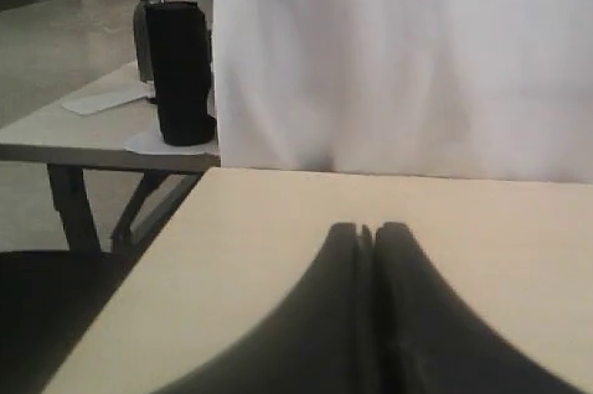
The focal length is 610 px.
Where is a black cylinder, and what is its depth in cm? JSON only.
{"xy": [176, 24], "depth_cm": 73.5}
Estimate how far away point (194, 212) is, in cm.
61.4
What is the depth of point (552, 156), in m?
0.668
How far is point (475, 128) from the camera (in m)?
0.659
